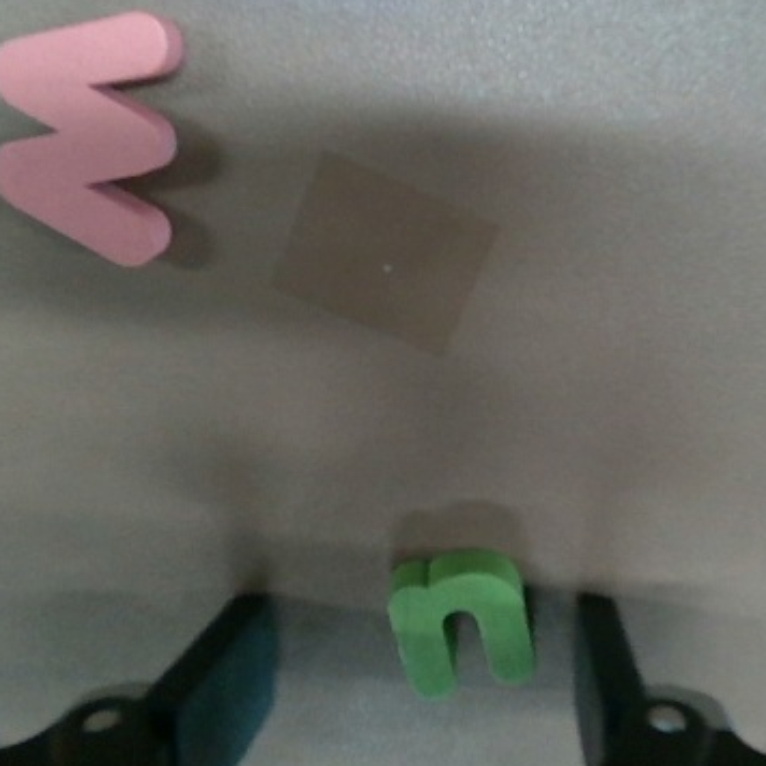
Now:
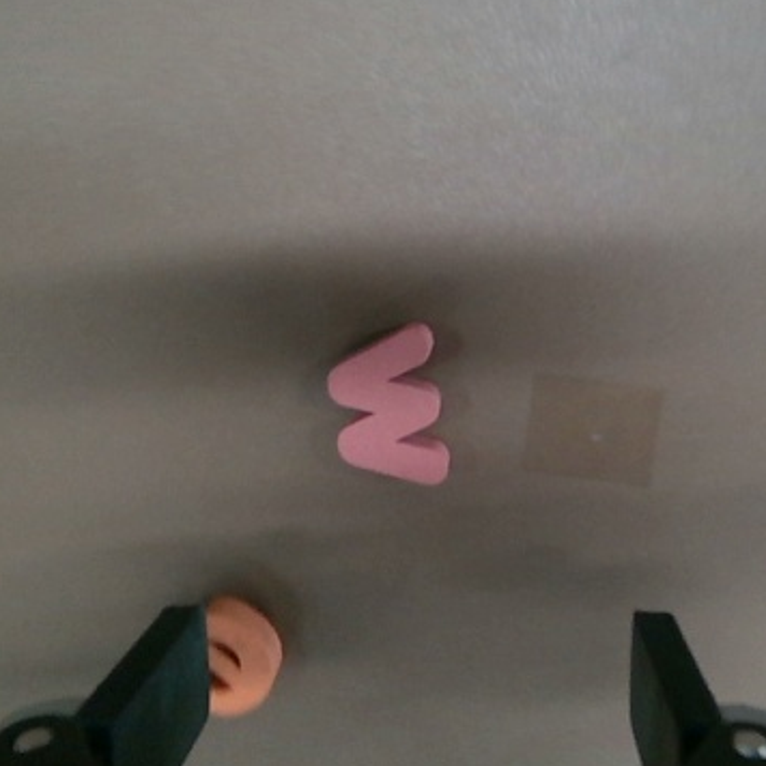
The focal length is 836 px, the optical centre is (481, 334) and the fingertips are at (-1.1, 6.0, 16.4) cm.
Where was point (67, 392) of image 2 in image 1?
out of view
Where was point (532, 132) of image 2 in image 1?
out of view
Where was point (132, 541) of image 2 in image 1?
out of view
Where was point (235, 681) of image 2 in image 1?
out of view
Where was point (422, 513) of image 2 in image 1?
[106, 305]
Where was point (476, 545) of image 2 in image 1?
[179, 374]
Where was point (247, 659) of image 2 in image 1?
out of view
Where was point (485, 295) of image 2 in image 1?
[281, 11]
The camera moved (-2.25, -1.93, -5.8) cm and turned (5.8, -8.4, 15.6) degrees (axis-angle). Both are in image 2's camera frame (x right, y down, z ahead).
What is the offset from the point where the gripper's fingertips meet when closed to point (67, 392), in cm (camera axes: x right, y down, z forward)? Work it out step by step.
In image 1: out of view, so can't triangulate
Estimated depth ≈ 19.6 cm
Right of the camera = (x - centre x) · depth / focal length = (67 - 481) · 19.6 / 836 = -9.7 cm
Down from the camera = (y - centre y) · depth / focal length = (392 - 334) · 19.6 / 836 = 1.4 cm
From the fingertips = (right, down, depth) - fingertips = (-9.7, 1.4, 19.6) - (-1.1, 6.0, 16.4) = (-8.6, -4.6, 3.2) cm
Between the fingers? no
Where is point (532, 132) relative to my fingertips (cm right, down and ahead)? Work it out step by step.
In image 1: out of view, so can't triangulate
Estimated depth ≈ 18.1 cm
Right of the camera = (x - centre x) · depth / focal length = (532 - 481) · 18.1 / 836 = 1.1 cm
Down from the camera = (y - centre y) · depth / focal length = (132 - 334) · 18.1 / 836 = -4.4 cm
From the fingertips = (right, down, depth) - fingertips = (1.1, -4.4, 18.1) - (-1.1, 6.0, 16.4) = (2.2, -10.4, 1.7) cm
Between the fingers? no
